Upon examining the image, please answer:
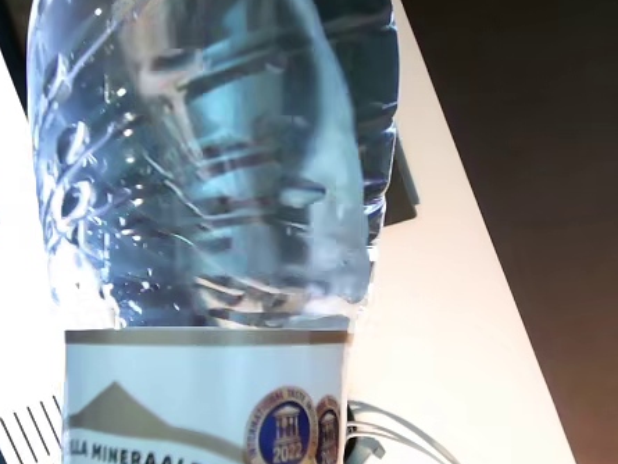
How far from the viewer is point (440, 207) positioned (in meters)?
0.27

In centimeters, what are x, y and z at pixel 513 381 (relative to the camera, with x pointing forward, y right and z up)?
(25.9, 10.1, -7.4)

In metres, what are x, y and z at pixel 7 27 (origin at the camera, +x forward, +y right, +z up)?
(0.240, -0.134, 0.090)

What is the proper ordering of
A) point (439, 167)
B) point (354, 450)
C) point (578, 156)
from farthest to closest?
point (354, 450) > point (439, 167) > point (578, 156)

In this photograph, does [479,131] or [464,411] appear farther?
[464,411]

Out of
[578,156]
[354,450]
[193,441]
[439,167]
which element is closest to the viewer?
[193,441]

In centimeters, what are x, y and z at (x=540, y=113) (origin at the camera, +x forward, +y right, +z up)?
(21.3, 8.7, 4.3)

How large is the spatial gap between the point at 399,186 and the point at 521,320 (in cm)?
9.1

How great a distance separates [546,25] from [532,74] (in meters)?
0.02

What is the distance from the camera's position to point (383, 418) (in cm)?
35.0

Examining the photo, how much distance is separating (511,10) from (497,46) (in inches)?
0.52

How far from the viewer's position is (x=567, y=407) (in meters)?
0.24

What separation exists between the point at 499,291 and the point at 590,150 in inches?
3.04

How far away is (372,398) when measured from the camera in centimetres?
35.5

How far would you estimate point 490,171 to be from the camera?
23.9 centimetres

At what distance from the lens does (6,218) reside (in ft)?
0.73

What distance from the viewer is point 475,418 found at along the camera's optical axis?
11.18 inches

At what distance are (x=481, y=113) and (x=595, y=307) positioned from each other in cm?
9.2

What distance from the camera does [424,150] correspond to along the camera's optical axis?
0.874 feet

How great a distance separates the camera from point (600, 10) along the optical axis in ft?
0.61

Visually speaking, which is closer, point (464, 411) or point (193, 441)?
point (193, 441)

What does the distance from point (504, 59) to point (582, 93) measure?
3.4 centimetres

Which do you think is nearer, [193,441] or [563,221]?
[193,441]
